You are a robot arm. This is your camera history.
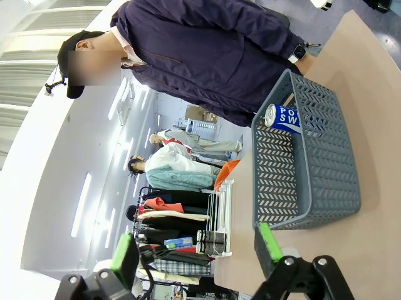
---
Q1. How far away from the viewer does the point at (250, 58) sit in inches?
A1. 26.3 in from the camera.

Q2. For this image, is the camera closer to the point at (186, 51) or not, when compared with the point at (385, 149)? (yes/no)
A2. No

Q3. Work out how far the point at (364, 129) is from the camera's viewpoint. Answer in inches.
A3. Roughly 16.0 in.

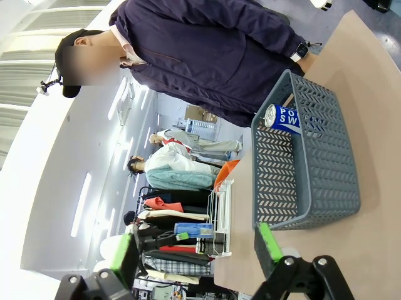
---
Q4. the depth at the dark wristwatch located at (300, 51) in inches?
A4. It's 23.5 in away.

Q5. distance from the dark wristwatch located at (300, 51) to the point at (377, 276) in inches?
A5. Around 24.6 in, point to point.

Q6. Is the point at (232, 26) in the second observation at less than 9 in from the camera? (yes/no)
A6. No

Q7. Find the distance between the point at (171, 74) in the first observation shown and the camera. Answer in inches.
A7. The point at (171, 74) in the first observation shown sits about 29.5 in away.

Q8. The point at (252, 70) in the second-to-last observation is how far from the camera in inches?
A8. 27.0 in or so.

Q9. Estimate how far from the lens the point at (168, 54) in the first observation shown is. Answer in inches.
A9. Estimated at 26.6 in.

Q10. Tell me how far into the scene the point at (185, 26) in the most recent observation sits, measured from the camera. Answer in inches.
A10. Roughly 24.2 in.

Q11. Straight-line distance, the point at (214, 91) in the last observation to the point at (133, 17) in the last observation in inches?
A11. It's about 14.6 in.

